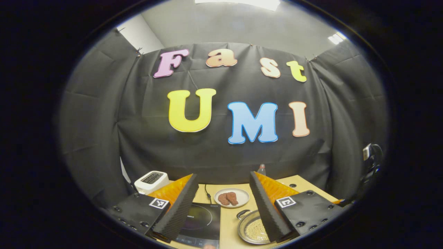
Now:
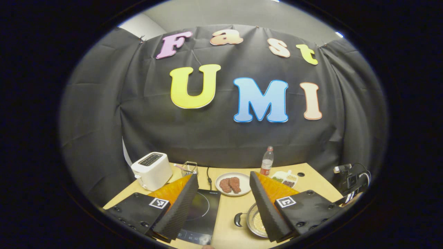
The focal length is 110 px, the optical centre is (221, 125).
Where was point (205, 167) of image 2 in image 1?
[203, 184]
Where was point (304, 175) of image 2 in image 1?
[295, 185]
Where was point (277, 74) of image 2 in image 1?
[267, 96]
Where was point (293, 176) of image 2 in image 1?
hidden
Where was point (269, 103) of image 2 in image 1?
[260, 125]
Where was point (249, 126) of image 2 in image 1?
[242, 147]
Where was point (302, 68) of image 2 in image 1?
[291, 87]
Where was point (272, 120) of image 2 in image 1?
[263, 140]
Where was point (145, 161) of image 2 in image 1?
[147, 179]
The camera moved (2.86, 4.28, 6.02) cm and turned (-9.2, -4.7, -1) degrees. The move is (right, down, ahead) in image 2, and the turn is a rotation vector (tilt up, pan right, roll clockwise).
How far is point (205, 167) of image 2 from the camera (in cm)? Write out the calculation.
Match in image 1: (203, 184)
Lens distortion: too large to triangulate
Depth by eye ≈ 73.2 cm
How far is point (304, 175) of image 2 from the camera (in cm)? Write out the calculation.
Match in image 1: (295, 185)
Lens distortion: too large to triangulate
Depth by eye ≈ 49.3 cm
